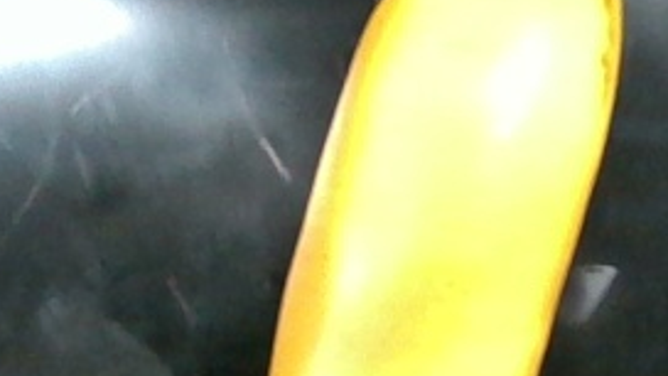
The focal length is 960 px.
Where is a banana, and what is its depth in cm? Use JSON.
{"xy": [462, 153], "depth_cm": 11.7}
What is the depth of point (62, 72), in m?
0.162
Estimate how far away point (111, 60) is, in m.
0.161
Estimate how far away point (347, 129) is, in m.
0.123
